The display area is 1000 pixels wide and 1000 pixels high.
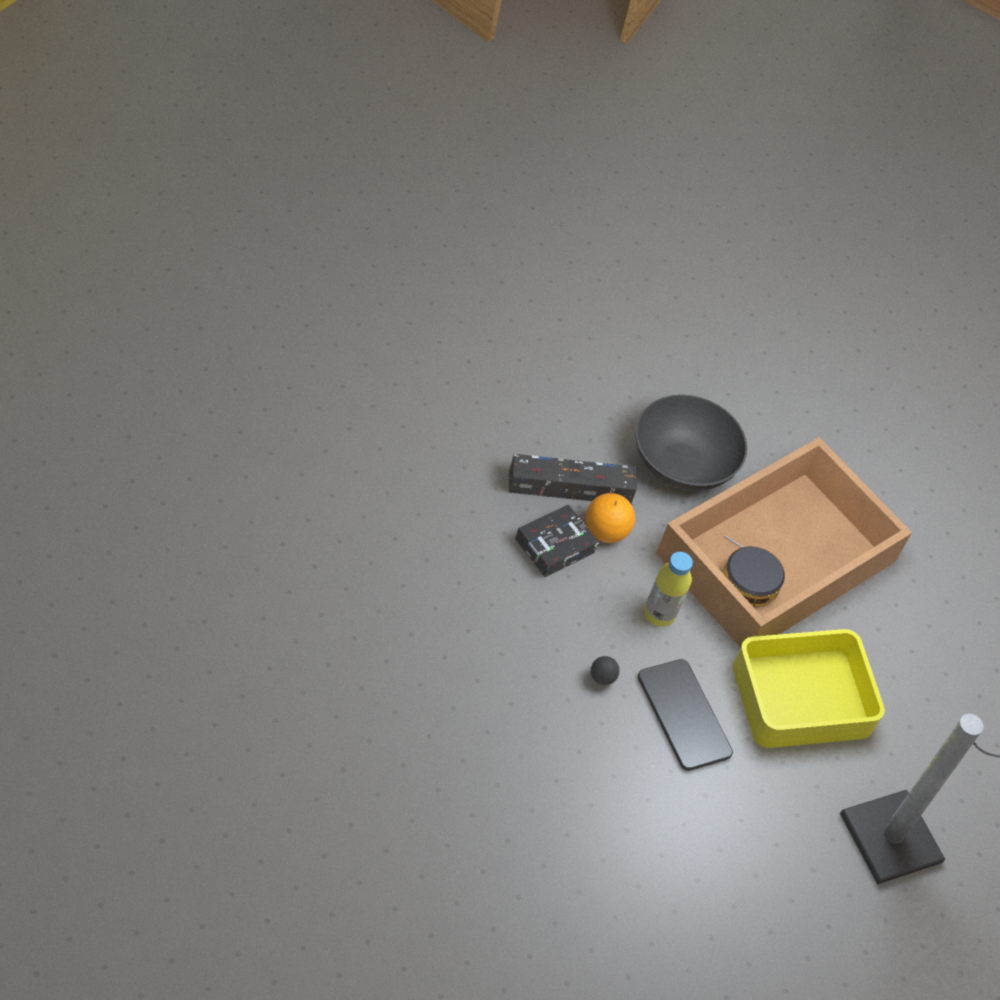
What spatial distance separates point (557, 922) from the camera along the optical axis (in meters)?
2.487

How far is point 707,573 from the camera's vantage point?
9.064ft

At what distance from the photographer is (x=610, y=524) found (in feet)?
9.179

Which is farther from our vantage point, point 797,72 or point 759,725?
point 797,72

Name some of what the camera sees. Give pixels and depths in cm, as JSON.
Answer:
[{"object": "box", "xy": [570, 478], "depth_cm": 285.2}]

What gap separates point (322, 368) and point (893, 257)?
99.3 cm

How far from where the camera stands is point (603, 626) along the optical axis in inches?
108.66

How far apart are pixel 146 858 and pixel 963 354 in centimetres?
153.9

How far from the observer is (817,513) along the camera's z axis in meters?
2.936

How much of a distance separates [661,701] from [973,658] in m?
0.477

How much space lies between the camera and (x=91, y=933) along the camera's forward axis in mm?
2380

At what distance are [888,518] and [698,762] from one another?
0.487 m

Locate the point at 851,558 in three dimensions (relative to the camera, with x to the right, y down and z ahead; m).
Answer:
(0.512, 0.085, 2.897)

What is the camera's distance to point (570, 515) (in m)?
2.827

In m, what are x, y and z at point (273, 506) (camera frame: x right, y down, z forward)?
(-0.317, 0.009, 2.788)

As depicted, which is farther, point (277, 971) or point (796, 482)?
point (796, 482)

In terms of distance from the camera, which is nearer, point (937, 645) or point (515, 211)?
point (937, 645)

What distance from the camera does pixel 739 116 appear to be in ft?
11.242
